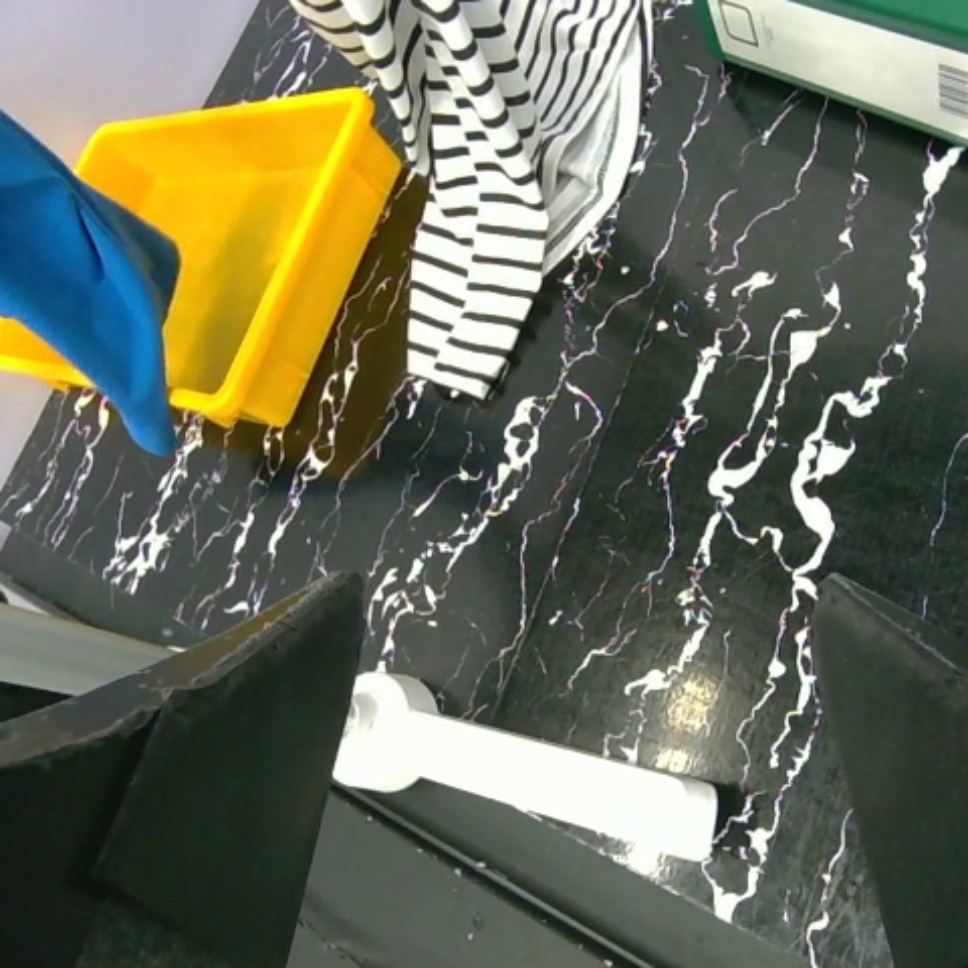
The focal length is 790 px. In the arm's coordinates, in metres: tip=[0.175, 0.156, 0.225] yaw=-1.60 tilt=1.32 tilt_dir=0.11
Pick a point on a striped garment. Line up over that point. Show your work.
Striped garment: at (515, 95)
Spot straight below the gripper: (832, 726)
Error right in the picture ≈ -0.102 m
Error up in the picture ≈ 0.317 m
Picture right, in the arm's axes = (cos(yaw), sin(yaw)) = (cos(-1.60), sin(-1.60)) = (-0.029, -1.000)
Picture up, in the arm's axes = (-sin(yaw), cos(yaw)) = (1.000, -0.029)
Move = error right * picture right + error up * picture up = -0.102 * (-0.029, -1.000) + 0.317 * (1.000, -0.029) = (0.320, 0.093) m
Target = tip + move = (0.175, 0.156) + (0.320, 0.093) = (0.495, 0.249) m
Distance to move = sqrt(0.320^2 + 0.093^2) = 0.333 m
Already lined up (within 0.02 m)? 0.333 >= 0.02, so no
